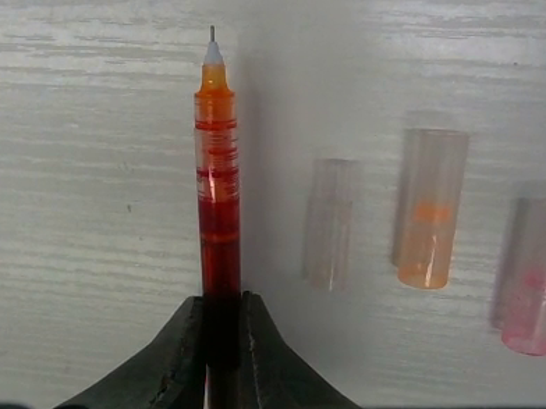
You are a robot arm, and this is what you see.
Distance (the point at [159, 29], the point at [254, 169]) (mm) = 41
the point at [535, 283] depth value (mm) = 148
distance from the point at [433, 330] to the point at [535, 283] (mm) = 29
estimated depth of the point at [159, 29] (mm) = 136
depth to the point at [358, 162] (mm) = 142
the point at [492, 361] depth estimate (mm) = 154
